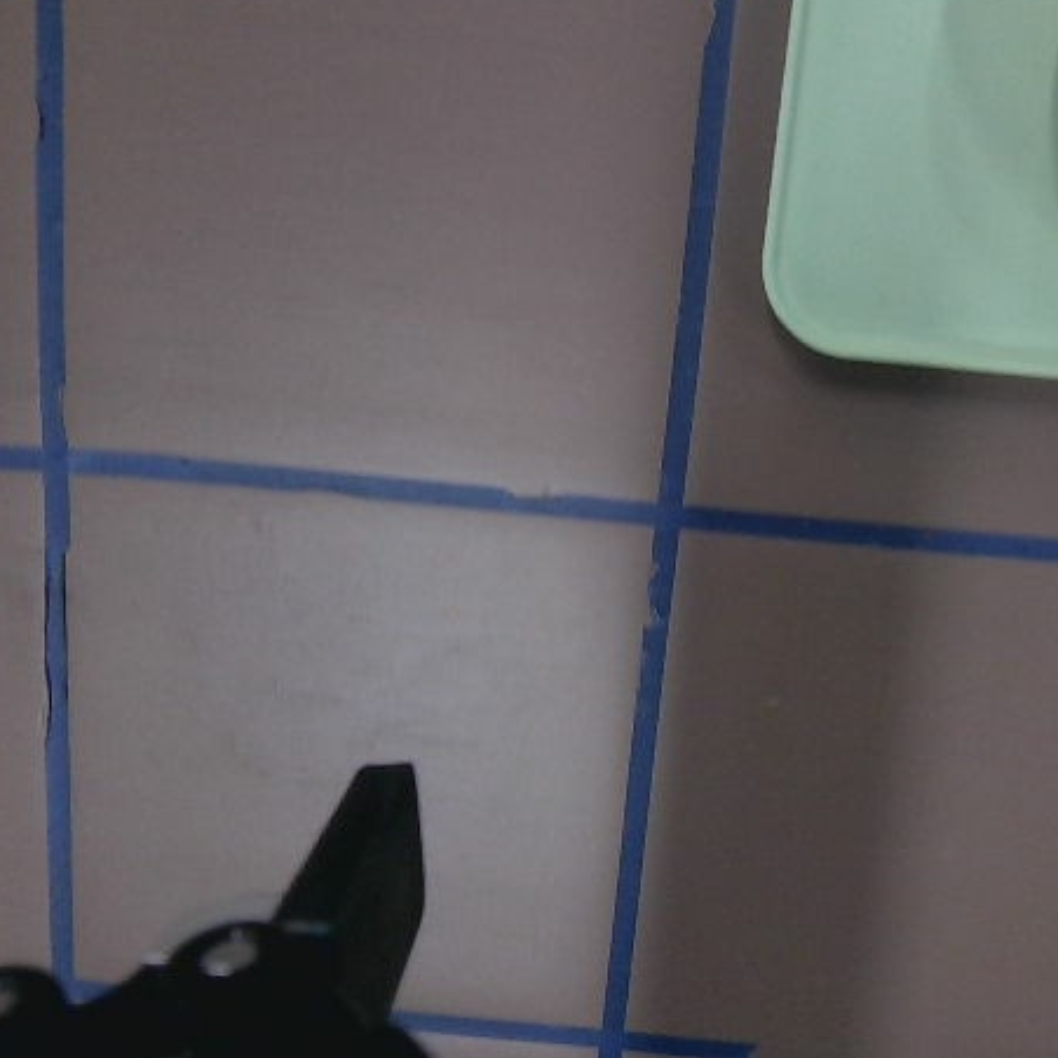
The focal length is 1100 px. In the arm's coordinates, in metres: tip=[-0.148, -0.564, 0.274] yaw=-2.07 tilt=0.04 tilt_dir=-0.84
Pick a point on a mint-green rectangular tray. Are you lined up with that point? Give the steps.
Mint-green rectangular tray: pixel (946, 231)
Spot straight below the gripper: (704, 509)
Offset right in the image ~ 0.088 m
Offset up in the image ~ 0.102 m
Image right, in the arm's axes = (cos(yaw), sin(yaw)) = (cos(-2.07), sin(-2.07)) = (-0.479, -0.878)
Image up, in the arm's axes = (-sin(yaw), cos(yaw)) = (0.878, -0.479)
Move = offset right * image right + offset up * image up = 0.088 * (-0.479, -0.878) + 0.102 * (0.878, -0.479) = (0.047, -0.126) m
Target = tip + move = (-0.148, -0.564) + (0.047, -0.126) = (-0.101, -0.690) m
Distance to move = sqrt(0.047**2 + (-0.126)**2) = 0.134 m
Lined up (within 0.02 m)? 0.134 >= 0.02, so no
